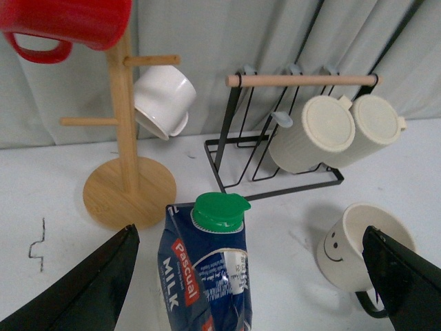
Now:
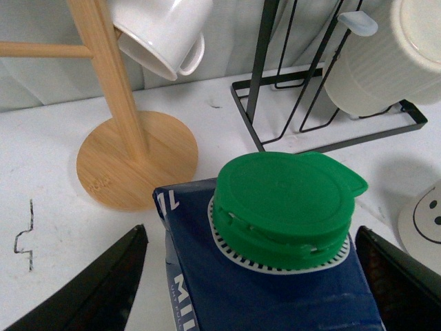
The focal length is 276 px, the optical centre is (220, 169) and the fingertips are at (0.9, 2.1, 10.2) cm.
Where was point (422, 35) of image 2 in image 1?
[318, 129]
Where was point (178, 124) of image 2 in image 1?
[163, 168]
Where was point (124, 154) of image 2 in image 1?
[120, 188]
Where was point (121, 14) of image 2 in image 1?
[140, 101]
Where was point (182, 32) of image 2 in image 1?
[175, 112]
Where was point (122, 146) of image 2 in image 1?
[120, 182]
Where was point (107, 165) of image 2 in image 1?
[106, 195]
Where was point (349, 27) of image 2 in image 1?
[277, 121]
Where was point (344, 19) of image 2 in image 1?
[274, 116]
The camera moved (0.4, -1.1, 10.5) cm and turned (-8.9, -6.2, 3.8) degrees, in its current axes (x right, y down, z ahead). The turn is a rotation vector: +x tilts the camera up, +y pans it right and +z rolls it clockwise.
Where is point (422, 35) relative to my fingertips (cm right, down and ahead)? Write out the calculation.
Same point in image 1: (318, 129)
Lens distortion: small
Without the rotation = (318, 129) rotated by (8.9, 6.2, -3.8) degrees = (353, 73)
Parallax in x = 353 - 422 = -69 px
Pixels from centre = 353 - 220 = 133 px
Depth = (focal length * move right - pixels from centre * move ahead) / parallax = (276 * 0.4 - 133 * 10.5) / (-69) = (110.4 - 1396.5) / (-69) = -1286.1 / (-69) = 18.6 cm
Right of the camera ~ 13.8 cm
Down from the camera ~ -9.2 cm
From the fingertips = (right, down, depth) - fingertips = (13.8, -9.2, 18.6) - (0.9, 2.1, 10.2) = (12.9, -11.3, 8.4) cm
Would the fingertips close on that exact spot? no
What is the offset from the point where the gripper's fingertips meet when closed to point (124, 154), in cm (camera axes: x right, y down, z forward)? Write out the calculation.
Same point in image 1: (120, 188)
Lens distortion: small
Without the rotation = (120, 188) rotated by (8.9, 6.2, -3.8) degrees = (153, 151)
Parallax in x = 153 - 124 = 29 px
Pixels from centre = 153 - 220 = -67 px
Depth = (focal length * move right - pixels from centre * move ahead) / parallax = (276 * 0.4 - (-67) * 10.5) / 29 = (110.4 - (-703.5)) / 29 = 813.9 / 29 = 28.1 cm
Right of the camera = (x - centre x) * depth / focal length = (124 - 220) * 28.1 / 276 = -9.8 cm
Down from the camera = (y - centre y) * depth / focal length = (154 - 169) * 28.1 / 276 = -1.5 cm
From the fingertips = (right, down, depth) - fingertips = (-9.8, -1.5, 28.1) - (0.9, 2.1, 10.2) = (-10.7, -3.6, 17.9) cm
Would the fingertips close on that exact spot? no
